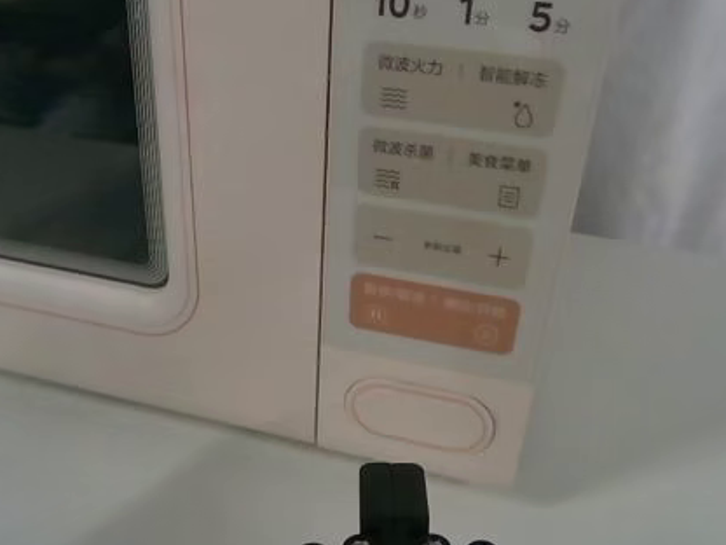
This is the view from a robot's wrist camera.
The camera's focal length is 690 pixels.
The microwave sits 22.9 centimeters from the camera.
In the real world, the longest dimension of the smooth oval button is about 5.6 centimeters.
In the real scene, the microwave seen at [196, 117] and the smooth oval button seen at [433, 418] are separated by 13.8 centimeters, point to point.
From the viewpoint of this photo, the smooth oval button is 25.8 centimeters away.
